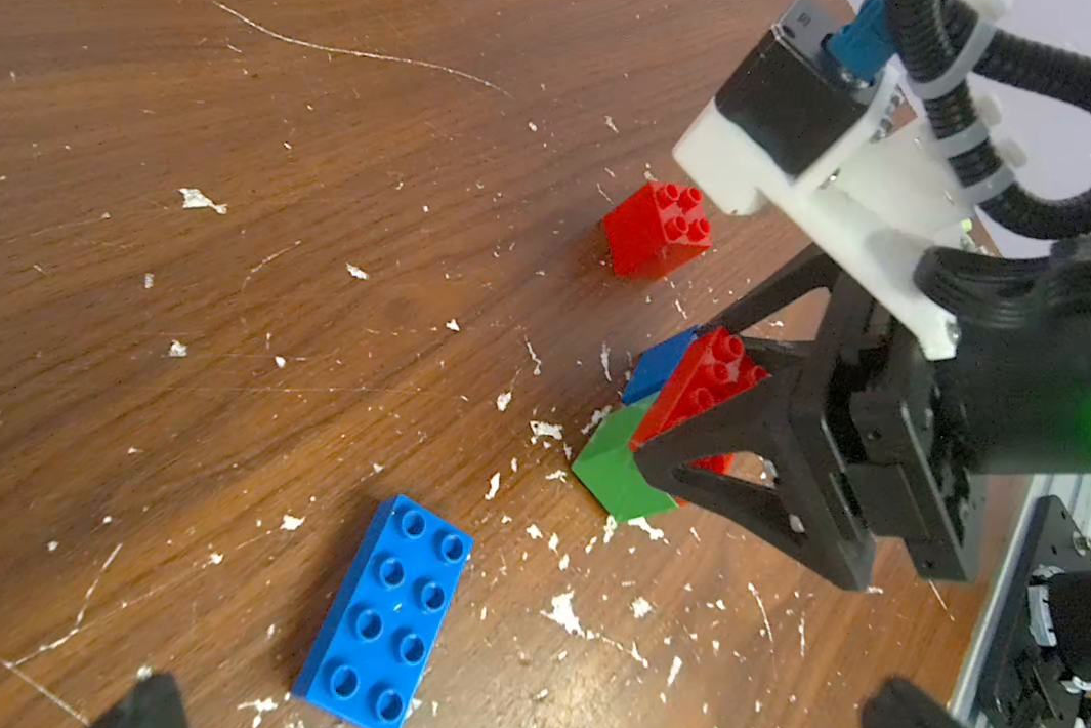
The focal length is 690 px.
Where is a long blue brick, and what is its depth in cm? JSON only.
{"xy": [363, 672], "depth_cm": 20.8}
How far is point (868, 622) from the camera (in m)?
0.368
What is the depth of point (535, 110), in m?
0.364
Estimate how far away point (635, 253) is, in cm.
34.1
